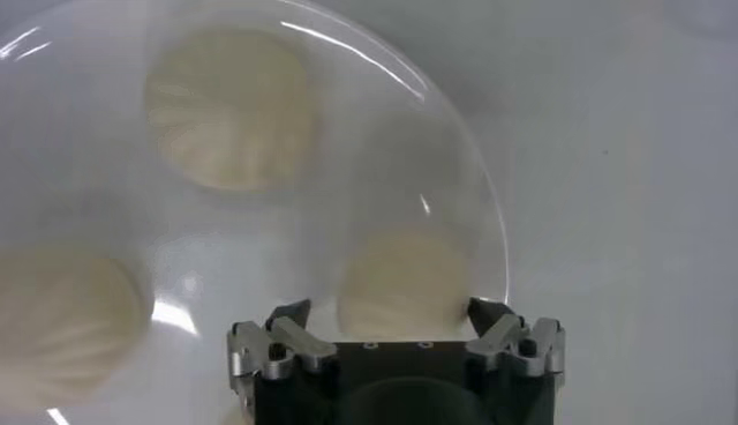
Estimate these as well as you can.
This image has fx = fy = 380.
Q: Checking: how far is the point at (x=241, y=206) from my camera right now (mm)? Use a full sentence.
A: The distance between the lens and the point at (x=241, y=206) is 212 millimeters.
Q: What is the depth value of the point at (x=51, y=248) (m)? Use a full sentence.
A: The point at (x=51, y=248) lies at roughly 0.189 meters from the camera.
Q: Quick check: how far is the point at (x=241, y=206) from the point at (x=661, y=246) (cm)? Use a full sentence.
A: Measured in 3D, the distance from the point at (x=241, y=206) to the point at (x=661, y=246) is 30.6 centimeters.
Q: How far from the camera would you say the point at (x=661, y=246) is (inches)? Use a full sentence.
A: Relative to the camera, the point at (x=661, y=246) sits at a depth of 11.4 inches.
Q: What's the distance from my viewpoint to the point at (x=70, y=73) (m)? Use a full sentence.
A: The point at (x=70, y=73) sits 0.175 meters from the camera.
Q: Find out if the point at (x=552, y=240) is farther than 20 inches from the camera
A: Nope
